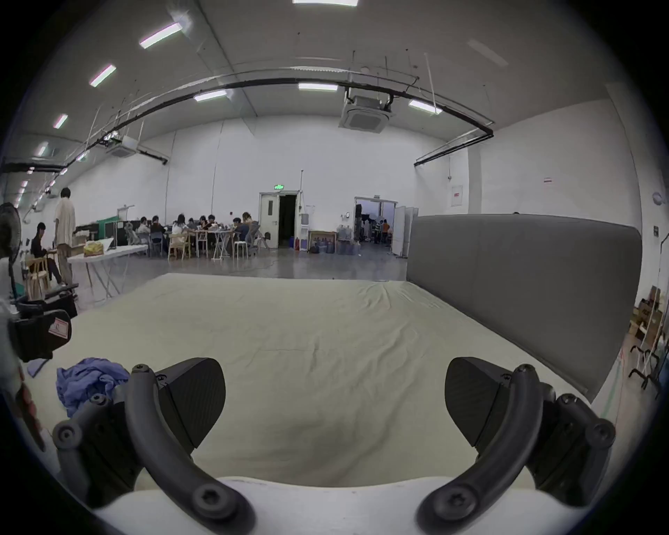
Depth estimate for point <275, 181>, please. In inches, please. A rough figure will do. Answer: About 263 inches
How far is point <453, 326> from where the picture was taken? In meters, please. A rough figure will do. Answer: About 0.73 meters
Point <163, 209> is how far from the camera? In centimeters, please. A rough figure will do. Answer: About 611 centimeters
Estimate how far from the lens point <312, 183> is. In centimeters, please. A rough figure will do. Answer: About 686 centimeters
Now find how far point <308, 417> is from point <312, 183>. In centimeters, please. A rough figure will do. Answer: About 741 centimeters
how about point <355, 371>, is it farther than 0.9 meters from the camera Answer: No
